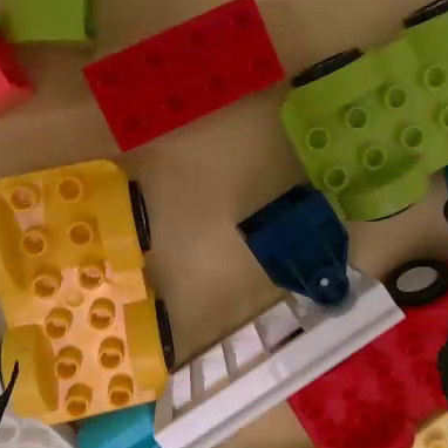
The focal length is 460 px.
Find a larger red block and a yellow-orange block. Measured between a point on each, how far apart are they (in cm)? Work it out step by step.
Larger red block: pixel (153, 87), depth ≈ 16.3 cm
Yellow-orange block: pixel (49, 237), depth ≈ 16.5 cm
Offset across the image ≈ 6.6 cm
Depth offset = 16.5 - 16.3 = 0.2 cm
Straight-line distance = √(offset across the image² + depth offset²) = √(6.6² + 0.2²) = 6.6 cm
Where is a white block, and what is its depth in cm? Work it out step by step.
Position in the image: (307, 339)
Opposite edges: (156, 435), (380, 284)
Apparent span = √((380 - 156)² + (435 - 284)²) = 270 px
Real span ≈ 9.8 cm
Distance = focal length × real span / apparent span = 460 × 9.8 / 270 = 16.7 cm
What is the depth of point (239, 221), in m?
0.196
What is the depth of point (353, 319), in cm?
16.5
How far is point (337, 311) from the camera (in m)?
0.168
